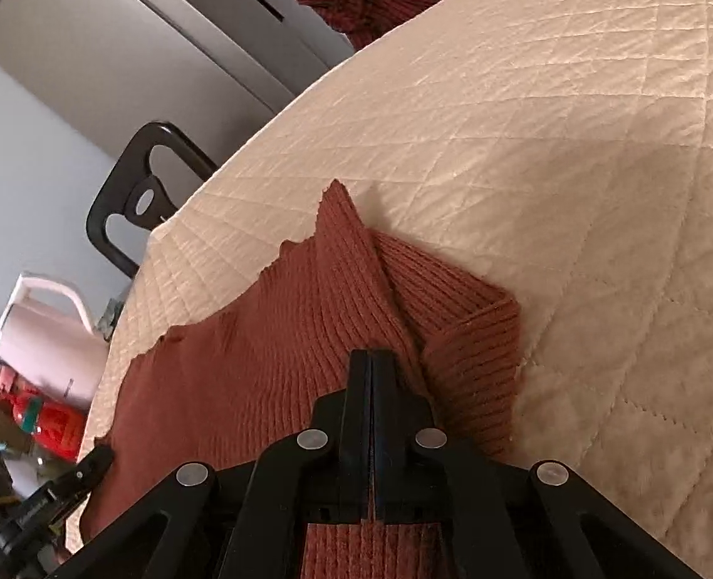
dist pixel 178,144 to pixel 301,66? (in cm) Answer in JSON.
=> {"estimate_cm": 55.6}
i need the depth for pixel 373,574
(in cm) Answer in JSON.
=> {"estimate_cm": 8.8}
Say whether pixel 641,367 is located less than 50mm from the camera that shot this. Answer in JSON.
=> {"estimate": false}
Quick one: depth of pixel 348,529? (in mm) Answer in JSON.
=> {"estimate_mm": 101}
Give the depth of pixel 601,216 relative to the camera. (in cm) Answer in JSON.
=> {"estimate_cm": 10.2}
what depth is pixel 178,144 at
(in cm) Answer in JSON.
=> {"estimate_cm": 68.4}
